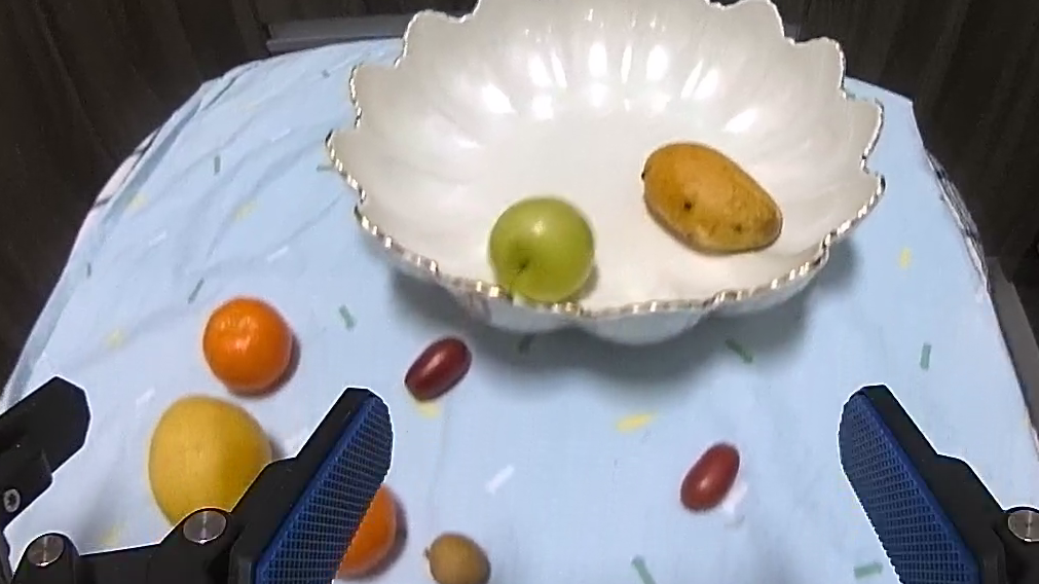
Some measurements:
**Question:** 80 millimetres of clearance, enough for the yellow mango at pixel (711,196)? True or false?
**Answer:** true

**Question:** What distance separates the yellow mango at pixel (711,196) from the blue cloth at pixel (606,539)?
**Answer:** about 165 millimetres

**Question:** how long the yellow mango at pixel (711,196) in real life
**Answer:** about 74 millimetres

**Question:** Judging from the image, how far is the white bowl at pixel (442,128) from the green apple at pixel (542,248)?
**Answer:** about 139 millimetres

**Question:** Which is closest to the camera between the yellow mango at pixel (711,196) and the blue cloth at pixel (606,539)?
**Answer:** the blue cloth

